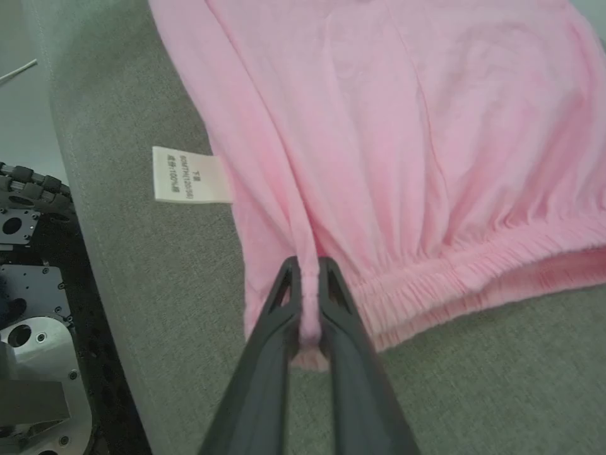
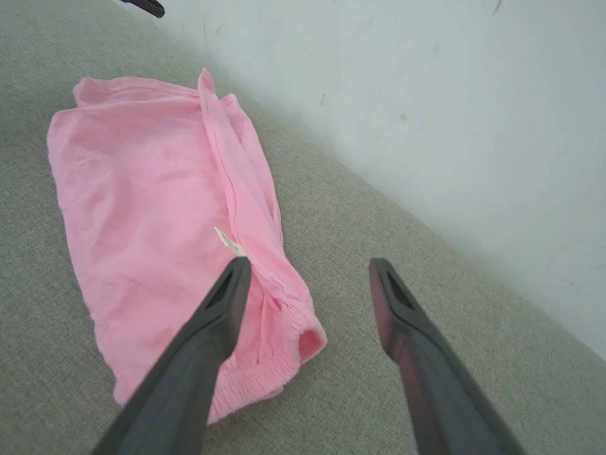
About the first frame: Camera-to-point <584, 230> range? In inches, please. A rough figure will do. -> 5 inches
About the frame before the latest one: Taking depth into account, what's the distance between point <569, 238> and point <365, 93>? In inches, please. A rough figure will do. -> 5 inches
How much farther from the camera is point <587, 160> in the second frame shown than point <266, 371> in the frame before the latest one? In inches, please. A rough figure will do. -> 9 inches
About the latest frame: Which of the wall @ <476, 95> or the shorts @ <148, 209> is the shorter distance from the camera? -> the shorts
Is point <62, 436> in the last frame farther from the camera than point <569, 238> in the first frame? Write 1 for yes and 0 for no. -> 1
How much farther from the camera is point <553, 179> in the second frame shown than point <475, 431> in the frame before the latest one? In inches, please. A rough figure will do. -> 8 inches
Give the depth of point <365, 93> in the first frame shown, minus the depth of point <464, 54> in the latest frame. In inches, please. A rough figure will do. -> -6 inches
